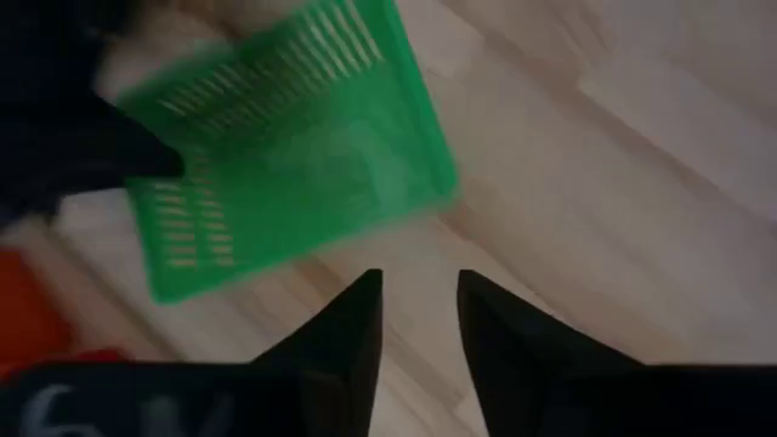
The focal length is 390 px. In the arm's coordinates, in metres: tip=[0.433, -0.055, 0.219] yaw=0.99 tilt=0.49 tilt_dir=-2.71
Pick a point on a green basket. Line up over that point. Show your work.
Green basket: at (293, 114)
Spot straight below the gripper: (520, 221)
Gap right in the image ≈ -0.151 m
Gap up in the image ≈ 0.080 m
Image right, in the arm's axes = (cos(yaw), sin(yaw)) = (cos(0.99), sin(0.99)) = (0.549, 0.836)
Image up, in the arm's axes = (-sin(yaw), cos(yaw)) = (-0.836, 0.549)
Move = gap right · image right + gap up · image up = -0.151 · (0.549, 0.836) + 0.080 · (-0.836, 0.549) = (-0.150, -0.082) m
New position = tip + move = (0.433, -0.055) + (-0.150, -0.082) = (0.283, -0.137) m
Distance to move = √((-0.150)² + (-0.082)²) = 0.171 m
Already lined up (within 0.02 m)? 0.171 ≥ 0.02, so no
